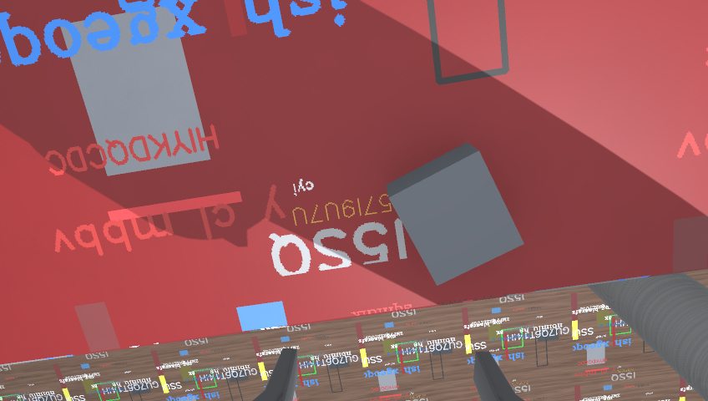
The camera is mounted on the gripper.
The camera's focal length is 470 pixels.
Query: The block at pixel <454, 213> is the target. How far do I shift sideways and vertically to align?
Options: 3.1 centimetres right; 4.2 centimetres down | 3.1 centimetres left; 4.2 centimetres down | 3.1 centimetres right; 4.2 centimetres up | 3.1 centimetres left; 4.2 centimetres up
Result: 3.1 centimetres right; 4.2 centimetres up
Query: Measure the gap from the fingertips to point <662, 188>.
Options: 10.4 centimetres | 15.7 centimetres
Result: 15.7 centimetres
Query: How far to the left or right of where the gripper is pointing is point <341, 3>?
Result: 1.7 centimetres left
Query: Distance from the jaw tips to the block at pixel <454, 213> along the approach axis?
Options: 4.7 centimetres | 7.3 centimetres | 3.0 centimetres | 11.4 centimetres
Result: 4.7 centimetres
Query: How distant is point <364, 159> from the gripper fingertips?
Options: 9.3 centimetres | 18.6 centimetres
Result: 9.3 centimetres
Query: From the camera's perspective on the wrist, up or down to point at point <341, 3>?
Options: down | up
Result: up
